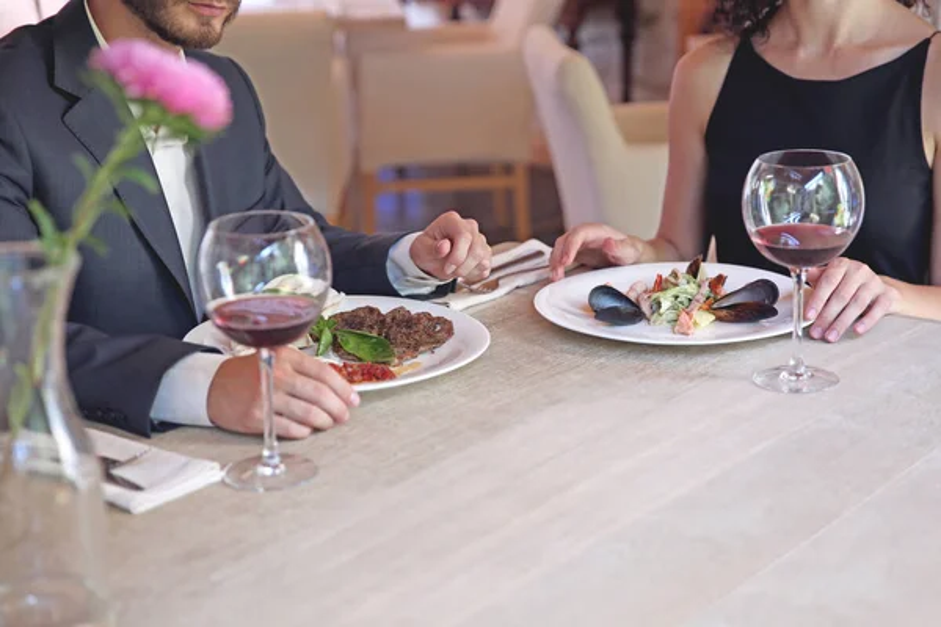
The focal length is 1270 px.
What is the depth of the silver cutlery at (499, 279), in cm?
176.2
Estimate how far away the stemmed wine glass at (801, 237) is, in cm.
140.1
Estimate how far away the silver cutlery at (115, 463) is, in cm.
115.5
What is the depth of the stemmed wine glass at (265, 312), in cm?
108.1
